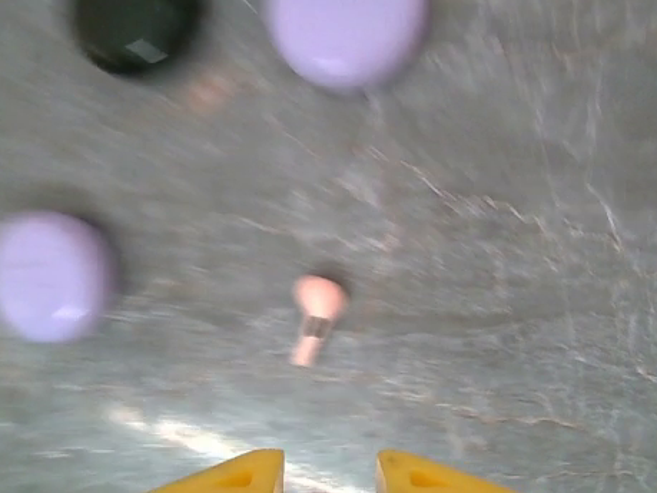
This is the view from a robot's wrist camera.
Q1. Is the surface at <7, 490> less than 10 cm away from where the picture was taken?
A1. nope

Q2. Give me the range from the camera to the surface at <264, 250>. [cm]
A2. It's 20.2 cm away.

Q3. What's the distance to the surface at <311, 69> from the camera position? [cm]
A3. The surface at <311, 69> sits about 17.8 cm away.

Q4. Can you tell how far the surface at <528, 389> is from the camera? [cm]
A4. 18.3 cm or so.

Q5. Tell me the distance from the viewpoint to the surface at <422, 86>. [cm]
A5. 18.6 cm from the camera.

Q6. Find the distance between the surface at <264, 250> and the surface at <528, 389>. [cm]
A6. Approximately 10.2 cm.

Q7. Length of the straight line joining the surface at <311, 69> and the surface at <59, 304>? [cm]
A7. ~12.1 cm

